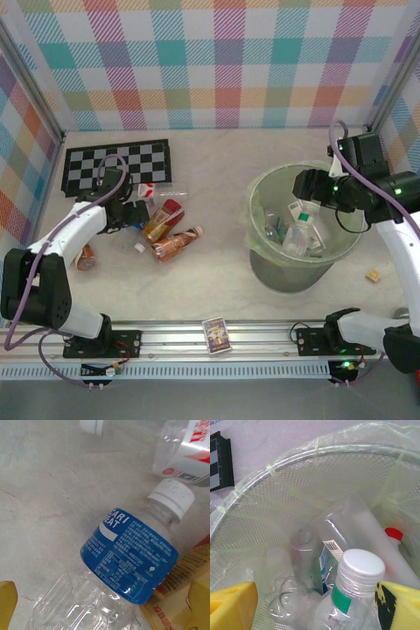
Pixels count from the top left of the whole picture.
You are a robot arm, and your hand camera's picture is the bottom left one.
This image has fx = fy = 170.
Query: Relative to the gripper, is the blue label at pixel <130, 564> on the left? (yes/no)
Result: No.
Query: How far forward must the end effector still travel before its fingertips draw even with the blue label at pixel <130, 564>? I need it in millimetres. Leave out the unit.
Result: 16
